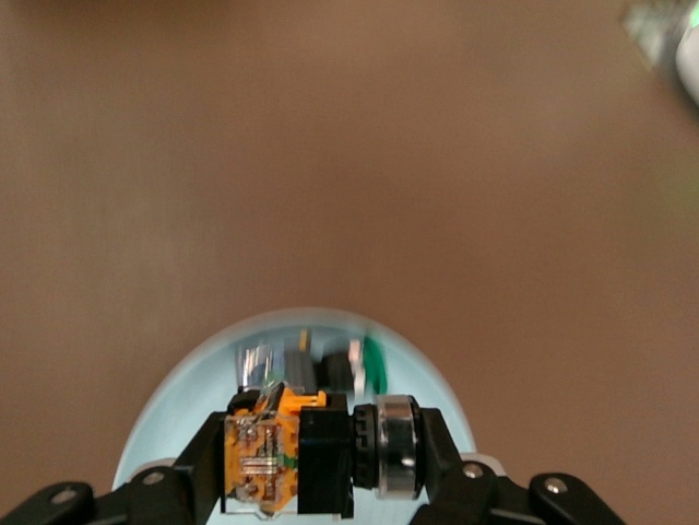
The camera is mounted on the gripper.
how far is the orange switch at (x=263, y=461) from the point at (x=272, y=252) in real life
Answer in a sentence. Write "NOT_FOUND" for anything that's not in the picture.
The 3D distance between the point at (x=272, y=252) and the orange switch at (x=263, y=461) comes to 166 mm.
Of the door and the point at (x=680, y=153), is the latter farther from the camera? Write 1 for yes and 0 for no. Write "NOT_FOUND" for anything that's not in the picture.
NOT_FOUND
